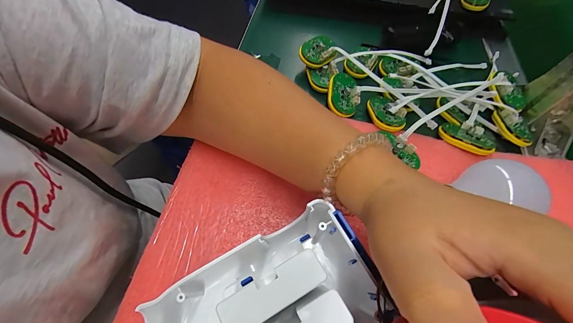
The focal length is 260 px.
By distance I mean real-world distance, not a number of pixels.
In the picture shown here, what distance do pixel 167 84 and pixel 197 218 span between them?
108 millimetres

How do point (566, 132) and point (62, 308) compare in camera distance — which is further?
point (566, 132)

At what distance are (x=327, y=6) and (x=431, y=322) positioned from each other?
1.365ft

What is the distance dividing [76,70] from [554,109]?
41.5 centimetres

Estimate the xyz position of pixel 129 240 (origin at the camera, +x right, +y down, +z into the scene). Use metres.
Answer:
(-0.140, 0.070, 0.236)

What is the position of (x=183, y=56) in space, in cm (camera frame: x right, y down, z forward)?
(-7.8, -7.9, 19.9)

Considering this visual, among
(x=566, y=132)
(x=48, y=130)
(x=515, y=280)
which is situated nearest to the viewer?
(x=515, y=280)

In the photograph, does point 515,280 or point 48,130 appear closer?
point 515,280

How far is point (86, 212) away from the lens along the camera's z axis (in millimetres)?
181

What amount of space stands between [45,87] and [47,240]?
0.092 m

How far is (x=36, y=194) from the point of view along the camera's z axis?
0.156 meters

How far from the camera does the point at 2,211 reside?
0.146 meters

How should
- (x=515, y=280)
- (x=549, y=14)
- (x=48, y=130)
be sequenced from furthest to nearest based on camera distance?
(x=549, y=14), (x=48, y=130), (x=515, y=280)

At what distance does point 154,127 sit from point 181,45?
6.8 cm

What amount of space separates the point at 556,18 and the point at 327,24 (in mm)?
1467

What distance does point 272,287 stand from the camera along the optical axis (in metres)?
0.141

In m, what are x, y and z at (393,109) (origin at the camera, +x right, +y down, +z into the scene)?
(0.114, -0.055, 0.281)

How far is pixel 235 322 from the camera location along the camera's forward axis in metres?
0.135

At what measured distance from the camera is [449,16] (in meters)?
0.357

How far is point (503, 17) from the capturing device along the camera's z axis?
0.370 m

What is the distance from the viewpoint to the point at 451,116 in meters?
0.295

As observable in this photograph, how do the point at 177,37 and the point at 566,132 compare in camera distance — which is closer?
the point at 177,37

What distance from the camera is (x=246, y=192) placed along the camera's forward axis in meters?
0.236
